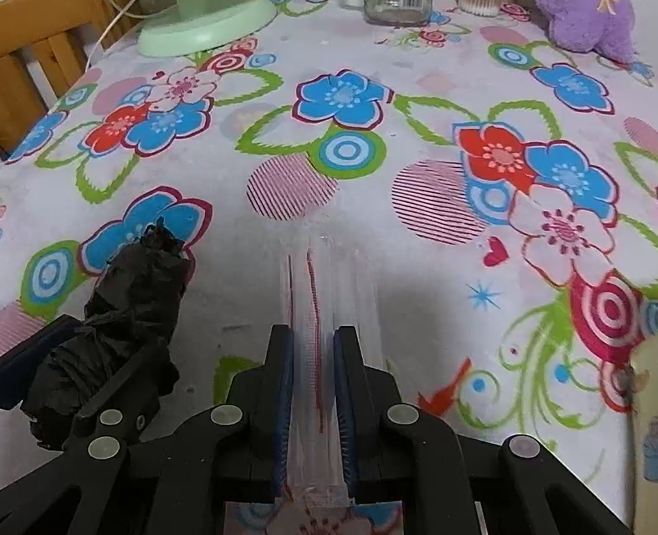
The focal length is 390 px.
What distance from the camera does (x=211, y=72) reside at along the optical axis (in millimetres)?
315

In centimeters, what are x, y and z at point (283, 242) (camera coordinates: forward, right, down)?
(20.1, -2.3, -1.3)

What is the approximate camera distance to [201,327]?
177mm

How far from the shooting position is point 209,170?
9.35 inches

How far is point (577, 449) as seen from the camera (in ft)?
0.43

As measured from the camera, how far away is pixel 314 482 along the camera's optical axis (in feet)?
0.38

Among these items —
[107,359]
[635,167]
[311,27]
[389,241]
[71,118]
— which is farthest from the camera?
[311,27]

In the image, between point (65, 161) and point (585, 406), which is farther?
point (65, 161)

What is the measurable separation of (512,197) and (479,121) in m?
0.07

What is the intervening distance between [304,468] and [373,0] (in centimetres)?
39.8

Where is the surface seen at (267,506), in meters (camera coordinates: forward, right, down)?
(0.131, -0.022, 0.093)

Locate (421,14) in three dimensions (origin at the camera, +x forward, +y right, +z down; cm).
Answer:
(33.2, 9.7, -25.3)

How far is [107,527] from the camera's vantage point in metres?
0.05

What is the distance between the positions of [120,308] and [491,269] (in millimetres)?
167

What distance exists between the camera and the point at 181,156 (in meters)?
0.25

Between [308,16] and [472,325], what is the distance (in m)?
0.38

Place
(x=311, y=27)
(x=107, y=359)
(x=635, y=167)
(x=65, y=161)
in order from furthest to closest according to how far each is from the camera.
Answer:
1. (x=311, y=27)
2. (x=65, y=161)
3. (x=635, y=167)
4. (x=107, y=359)

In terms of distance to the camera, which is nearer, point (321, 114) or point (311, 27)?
point (321, 114)

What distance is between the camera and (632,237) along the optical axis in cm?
18.7

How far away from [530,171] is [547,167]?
0.01m

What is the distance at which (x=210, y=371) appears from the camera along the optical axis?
16.4 cm

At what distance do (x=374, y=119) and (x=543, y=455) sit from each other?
23.5cm

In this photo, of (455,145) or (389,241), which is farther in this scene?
(455,145)
